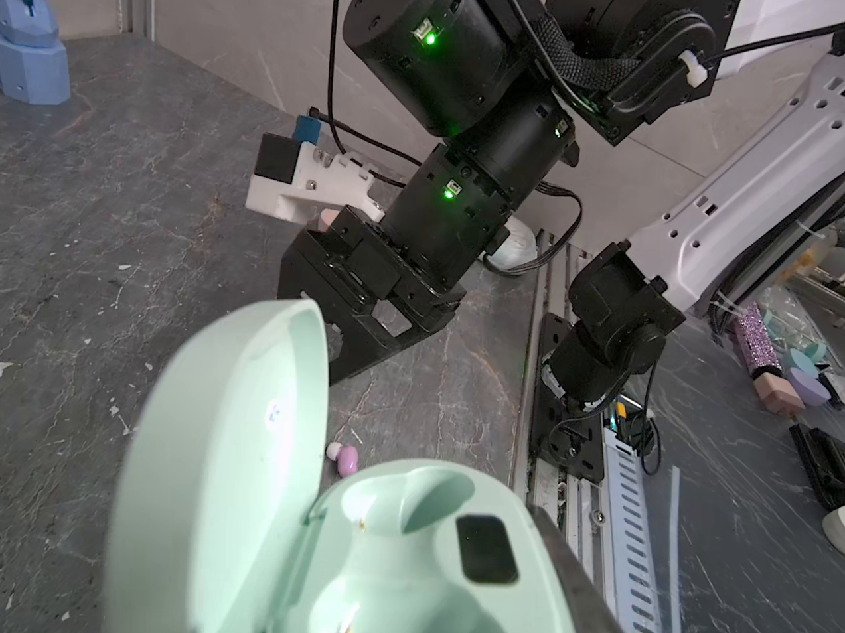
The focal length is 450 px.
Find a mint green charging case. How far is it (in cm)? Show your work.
Pixel: (326, 592)
Edges: (114, 503), (520, 503)
Apparent size = 520 - 114 = 406 px
True size ~ 5.9 cm
Depth = focal length * true size / apparent size = 450 * 5.9 / 406 = 6.5 cm
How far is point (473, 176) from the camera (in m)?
0.226
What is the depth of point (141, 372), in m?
0.318
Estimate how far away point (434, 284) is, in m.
0.235
